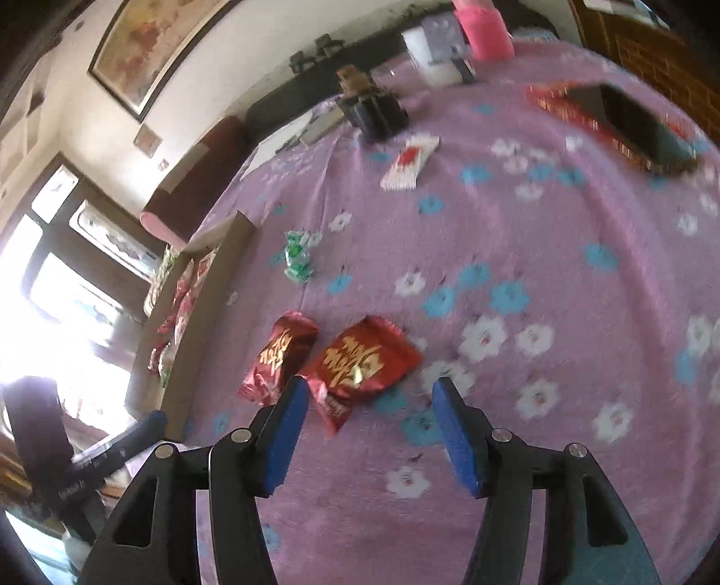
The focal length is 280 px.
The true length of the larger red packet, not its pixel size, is 6.2 centimeters.
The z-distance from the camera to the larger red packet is 14.5 centimeters.
